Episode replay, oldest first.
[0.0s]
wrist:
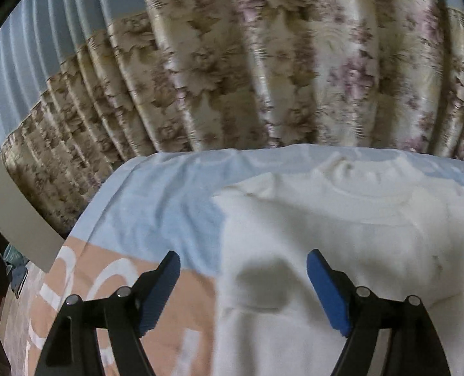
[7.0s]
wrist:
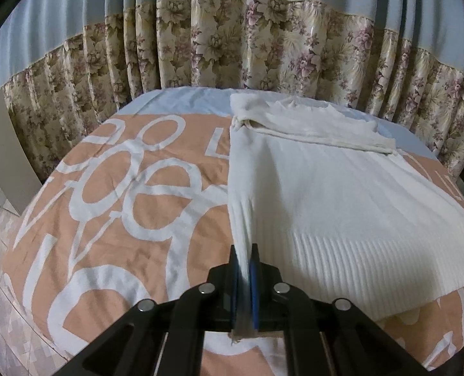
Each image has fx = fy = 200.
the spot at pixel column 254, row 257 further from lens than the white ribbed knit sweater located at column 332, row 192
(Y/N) N
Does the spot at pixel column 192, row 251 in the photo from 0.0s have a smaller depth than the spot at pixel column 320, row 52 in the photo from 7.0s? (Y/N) Y
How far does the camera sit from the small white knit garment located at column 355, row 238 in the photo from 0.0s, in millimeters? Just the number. 183
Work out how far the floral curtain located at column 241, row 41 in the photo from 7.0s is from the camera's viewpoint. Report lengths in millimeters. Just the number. 676
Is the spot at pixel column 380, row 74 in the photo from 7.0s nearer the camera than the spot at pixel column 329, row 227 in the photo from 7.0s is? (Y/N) N
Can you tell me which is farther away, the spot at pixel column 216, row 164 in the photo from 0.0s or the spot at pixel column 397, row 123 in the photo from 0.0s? spot at pixel column 397, row 123 in the photo from 0.0s
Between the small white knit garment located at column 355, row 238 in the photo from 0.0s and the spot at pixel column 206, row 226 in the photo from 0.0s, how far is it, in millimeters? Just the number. 180
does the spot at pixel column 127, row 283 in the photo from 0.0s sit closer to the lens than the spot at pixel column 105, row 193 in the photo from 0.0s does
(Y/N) Y
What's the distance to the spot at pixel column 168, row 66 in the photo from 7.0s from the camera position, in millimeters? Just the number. 729
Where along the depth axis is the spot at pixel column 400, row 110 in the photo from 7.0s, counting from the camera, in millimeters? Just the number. 633
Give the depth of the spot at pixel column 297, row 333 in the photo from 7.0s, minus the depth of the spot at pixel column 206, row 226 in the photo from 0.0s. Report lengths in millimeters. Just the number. -201
